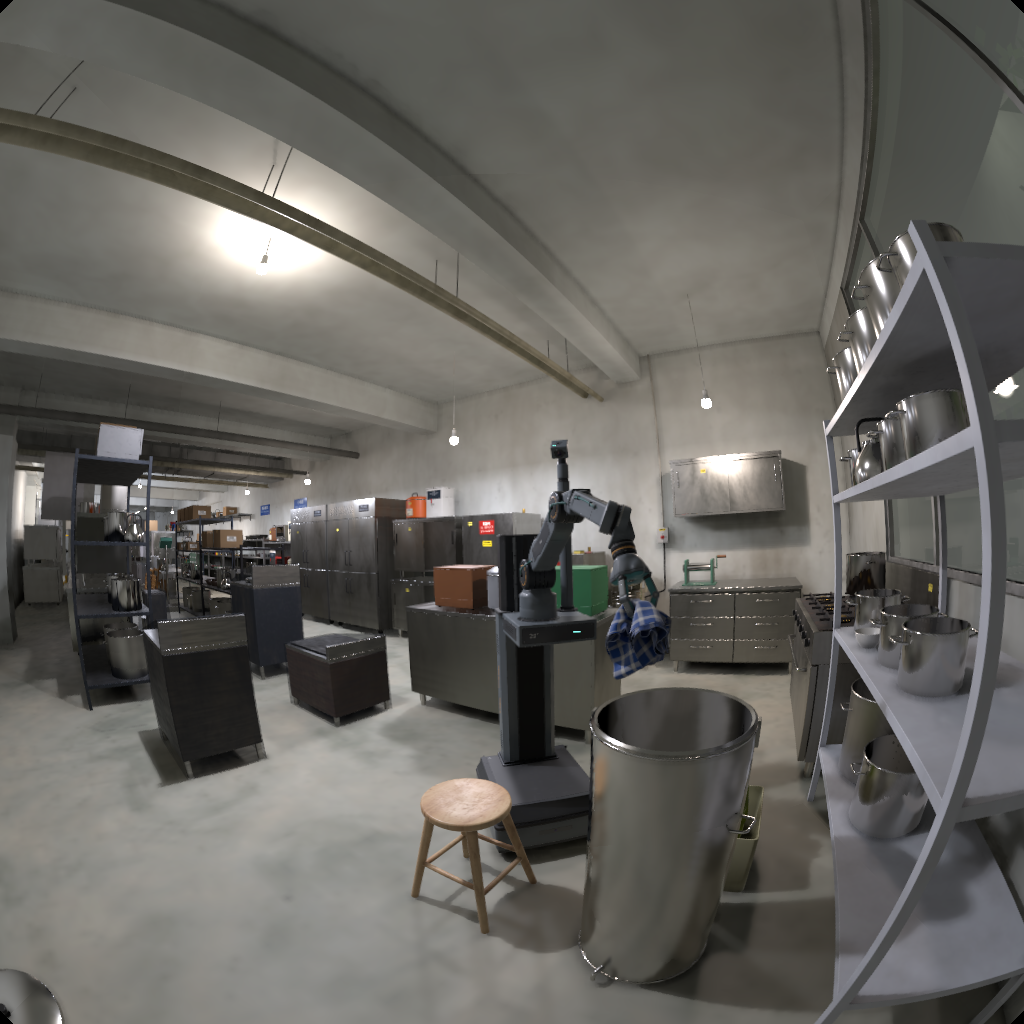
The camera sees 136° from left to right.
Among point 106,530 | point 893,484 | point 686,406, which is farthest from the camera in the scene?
point 686,406

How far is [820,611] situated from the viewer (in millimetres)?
1901

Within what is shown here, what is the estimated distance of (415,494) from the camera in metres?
6.296

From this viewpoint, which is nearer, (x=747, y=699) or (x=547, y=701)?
(x=547, y=701)

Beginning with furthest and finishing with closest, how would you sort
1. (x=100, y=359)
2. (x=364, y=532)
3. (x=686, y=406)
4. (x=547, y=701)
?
1. (x=364, y=532)
2. (x=686, y=406)
3. (x=100, y=359)
4. (x=547, y=701)

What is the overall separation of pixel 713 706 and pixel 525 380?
15.948 ft

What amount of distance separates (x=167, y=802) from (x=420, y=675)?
2040mm

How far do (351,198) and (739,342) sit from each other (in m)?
3.908

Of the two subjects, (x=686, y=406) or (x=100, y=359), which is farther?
(x=686, y=406)

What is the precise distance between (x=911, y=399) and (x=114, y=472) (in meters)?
4.891

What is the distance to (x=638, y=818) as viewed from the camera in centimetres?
71.5

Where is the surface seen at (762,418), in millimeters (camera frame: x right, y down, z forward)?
(2546, -950, 3804)

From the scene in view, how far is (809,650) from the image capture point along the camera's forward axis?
5.414ft

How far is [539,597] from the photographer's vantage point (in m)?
1.576

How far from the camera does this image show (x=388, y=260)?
6.665 feet

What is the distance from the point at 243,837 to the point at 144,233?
350.8 centimetres

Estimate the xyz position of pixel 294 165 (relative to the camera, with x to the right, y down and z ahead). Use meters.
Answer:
(-1.181, -1.882, 1.592)

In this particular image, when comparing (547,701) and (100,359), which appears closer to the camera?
(547,701)

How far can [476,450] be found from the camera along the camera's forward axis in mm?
5714

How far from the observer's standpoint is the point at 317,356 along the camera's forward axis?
4.130 metres

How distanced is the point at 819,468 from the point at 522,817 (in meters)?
3.989

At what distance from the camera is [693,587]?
3568mm

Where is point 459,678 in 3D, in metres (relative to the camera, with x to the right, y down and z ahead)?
(-0.367, 1.164, 2.847)
